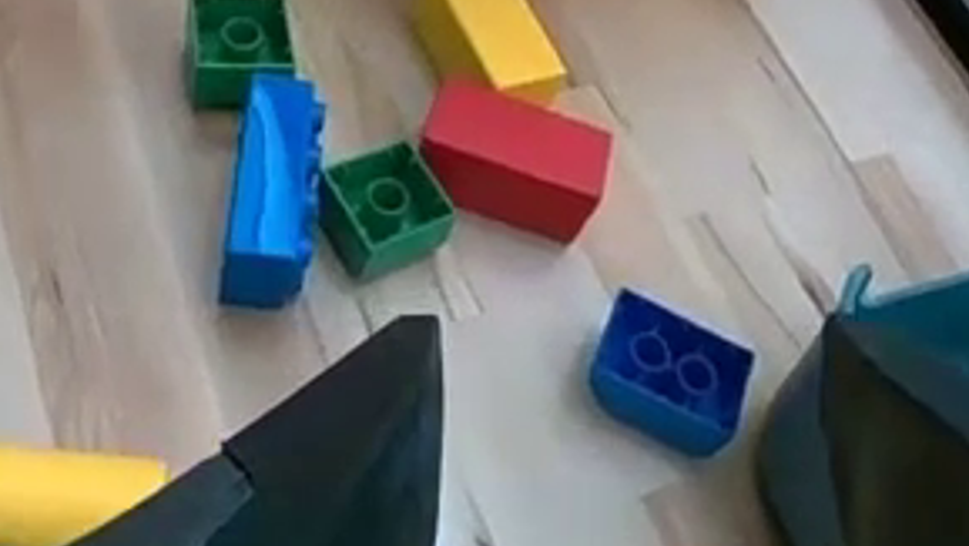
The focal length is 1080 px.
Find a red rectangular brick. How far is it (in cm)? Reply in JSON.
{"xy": [514, 159], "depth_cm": 34.5}
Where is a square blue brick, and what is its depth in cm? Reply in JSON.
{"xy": [672, 370], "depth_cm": 33.3}
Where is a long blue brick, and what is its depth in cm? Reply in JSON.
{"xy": [273, 189], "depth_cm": 30.8}
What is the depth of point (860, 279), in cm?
29.4
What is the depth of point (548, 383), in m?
0.338
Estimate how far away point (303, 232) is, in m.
0.307
